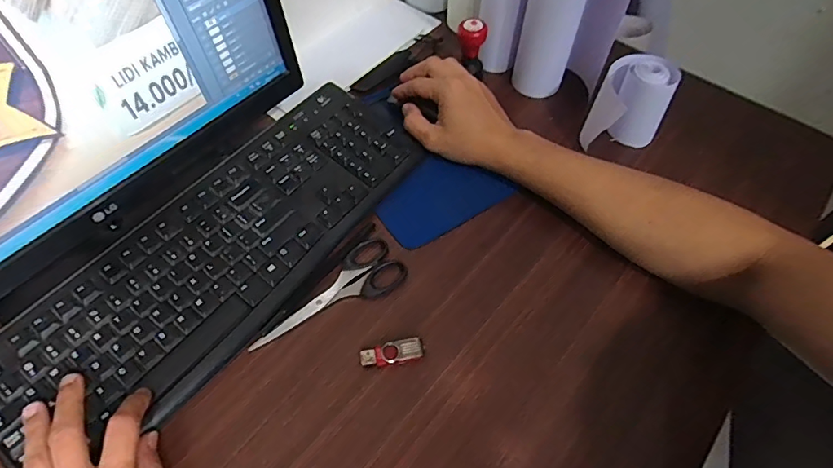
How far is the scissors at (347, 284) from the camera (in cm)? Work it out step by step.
Edges: (249, 352), (385, 242)
Real size across the line of sight ≈ 16.0 cm
Size in the image = √((385 - 249)² + (352 - 242)²) = 175 px
Focal length ≈ 480 px
Depth = focal length × real size / size in the image = 480 × 16.0 / 175 = 43.9 cm
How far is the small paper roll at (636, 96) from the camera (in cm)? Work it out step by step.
Edges: (630, 54), (586, 150)
Real size across the line of sight ≈ 11.5 cm
Size in the image = √((630 - 586)² + (150 - 54)²) = 106 px
Depth = focal length × real size / size in the image = 480 × 11.5 / 106 = 52.1 cm
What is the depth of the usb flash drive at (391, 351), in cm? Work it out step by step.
Edges: (359, 359), (423, 347)
Real size across the line of sight ≈ 5.6 cm
Size in the image = √((423 - 359)² + (359 - 347)²) = 65 px
Depth = focal length × real size / size in the image = 480 × 5.6 / 65 = 41.4 cm
